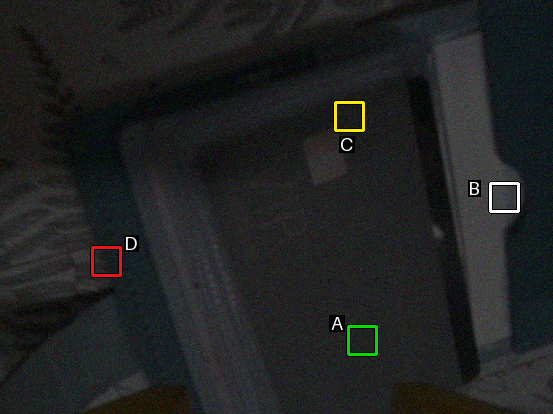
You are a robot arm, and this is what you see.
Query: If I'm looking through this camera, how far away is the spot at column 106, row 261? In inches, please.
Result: 5.7
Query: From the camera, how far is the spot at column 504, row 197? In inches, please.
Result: 6.6
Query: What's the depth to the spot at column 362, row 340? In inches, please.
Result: 6.4
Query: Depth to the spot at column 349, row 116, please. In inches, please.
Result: 5.6
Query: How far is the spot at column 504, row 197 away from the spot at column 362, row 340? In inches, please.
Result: 2.1
